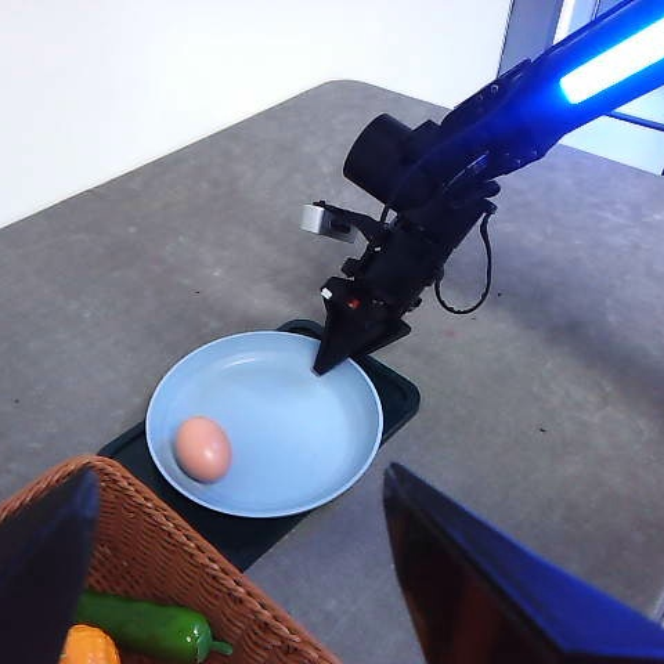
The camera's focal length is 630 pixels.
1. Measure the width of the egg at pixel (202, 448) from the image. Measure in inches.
Something like 2.2 in.
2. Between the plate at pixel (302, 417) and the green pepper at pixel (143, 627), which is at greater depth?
Probably the plate.
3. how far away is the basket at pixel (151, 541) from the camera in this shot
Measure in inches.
That's 17.4 in.
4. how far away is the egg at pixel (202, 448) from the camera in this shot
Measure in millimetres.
Looks like 504 mm.
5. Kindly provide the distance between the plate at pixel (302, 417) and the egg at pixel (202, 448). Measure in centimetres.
Roughly 10.9 cm.
